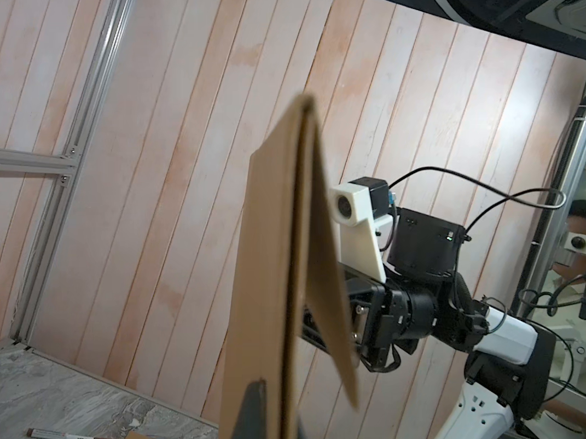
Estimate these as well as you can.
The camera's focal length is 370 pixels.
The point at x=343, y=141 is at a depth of 82.7 cm.
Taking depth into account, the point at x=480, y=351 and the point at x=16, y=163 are 79.9 cm apart.
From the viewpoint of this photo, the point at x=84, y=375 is 74.6 cm away.
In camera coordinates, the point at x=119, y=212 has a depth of 80.7 cm.
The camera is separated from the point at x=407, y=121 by 82.7 cm.
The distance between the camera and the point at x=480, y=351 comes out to 53.5 cm.
